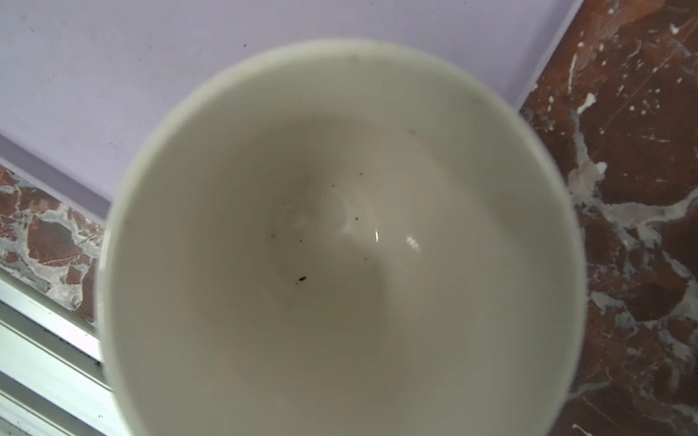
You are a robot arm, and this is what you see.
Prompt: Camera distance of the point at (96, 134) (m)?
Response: 0.146 meters from the camera.

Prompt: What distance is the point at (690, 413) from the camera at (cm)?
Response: 19.3 centimeters, roughly.

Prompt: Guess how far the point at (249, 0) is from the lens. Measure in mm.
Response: 151 millimeters from the camera.

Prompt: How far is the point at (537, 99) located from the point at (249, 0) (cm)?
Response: It's about 14.0 centimeters.

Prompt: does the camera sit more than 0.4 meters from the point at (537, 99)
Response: no

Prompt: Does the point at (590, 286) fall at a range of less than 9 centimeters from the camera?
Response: no

